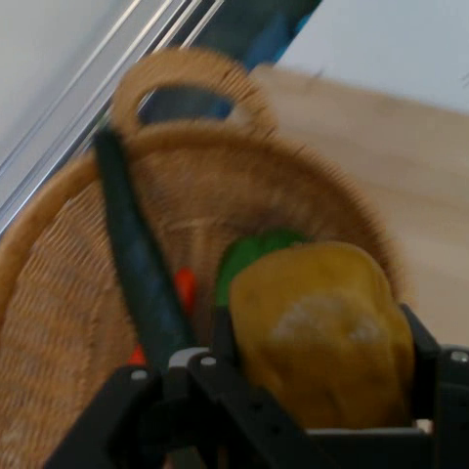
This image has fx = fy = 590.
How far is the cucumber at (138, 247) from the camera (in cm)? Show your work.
True size: about 3.1 cm
Edges: (112, 257), (156, 241)
Apparent size = sqrt((156 - 112)^2 + (257 - 241)^2) = 47 px
Depth = focal length * true size / apparent size = 590 * 3.1 / 47 = 38.9 cm
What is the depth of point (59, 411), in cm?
40.8
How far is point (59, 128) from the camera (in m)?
0.513
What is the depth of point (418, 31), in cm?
47.5
